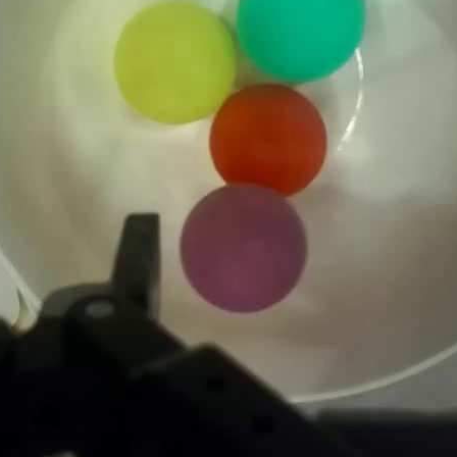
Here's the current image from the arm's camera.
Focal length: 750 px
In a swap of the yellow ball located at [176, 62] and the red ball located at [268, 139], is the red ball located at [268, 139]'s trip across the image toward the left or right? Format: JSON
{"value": "left"}

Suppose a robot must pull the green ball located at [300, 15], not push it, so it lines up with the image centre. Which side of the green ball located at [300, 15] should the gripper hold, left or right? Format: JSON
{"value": "left"}

